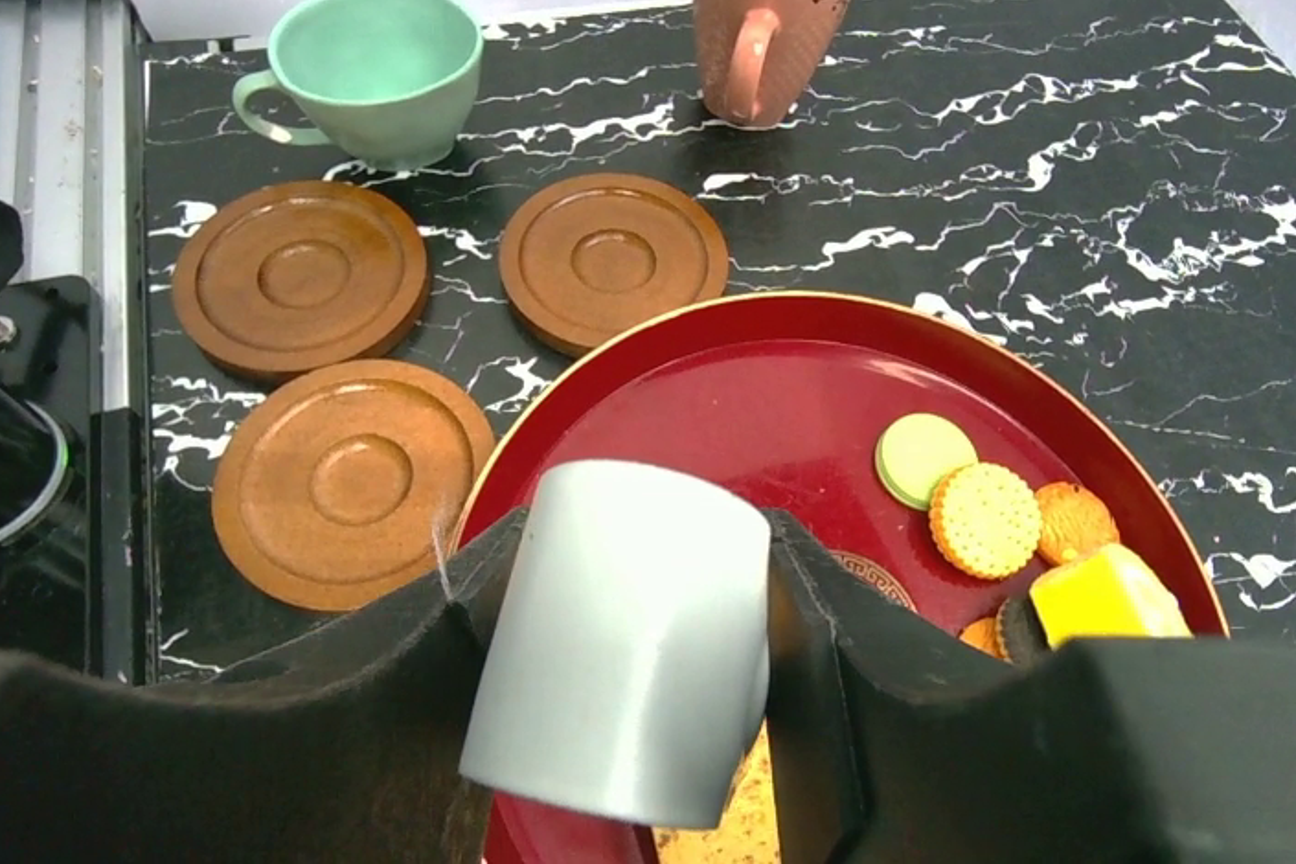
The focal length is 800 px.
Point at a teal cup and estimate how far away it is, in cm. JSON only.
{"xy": [374, 46], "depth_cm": 39.7}
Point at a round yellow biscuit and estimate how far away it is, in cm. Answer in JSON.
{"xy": [921, 449], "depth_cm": 34.8}
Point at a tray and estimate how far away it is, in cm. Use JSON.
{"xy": [747, 394], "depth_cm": 36.1}
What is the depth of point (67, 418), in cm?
32.2
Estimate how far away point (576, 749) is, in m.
0.09
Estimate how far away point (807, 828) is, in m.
0.08
